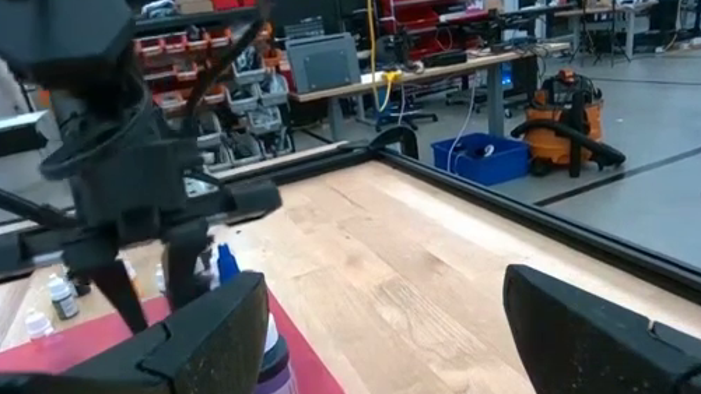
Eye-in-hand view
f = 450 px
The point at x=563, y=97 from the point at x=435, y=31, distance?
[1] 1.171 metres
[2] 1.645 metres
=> [1] 1.171 metres
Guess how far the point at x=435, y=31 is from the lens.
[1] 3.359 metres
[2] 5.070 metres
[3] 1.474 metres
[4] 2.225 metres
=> [1] 3.359 metres
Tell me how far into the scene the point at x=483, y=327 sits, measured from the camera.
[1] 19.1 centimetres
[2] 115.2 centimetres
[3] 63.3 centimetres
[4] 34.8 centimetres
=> [4] 34.8 centimetres
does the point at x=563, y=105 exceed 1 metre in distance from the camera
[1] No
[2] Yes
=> [2] Yes
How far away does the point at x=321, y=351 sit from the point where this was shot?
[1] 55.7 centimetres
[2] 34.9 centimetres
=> [2] 34.9 centimetres
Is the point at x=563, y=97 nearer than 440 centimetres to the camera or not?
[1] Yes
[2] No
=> [1] Yes
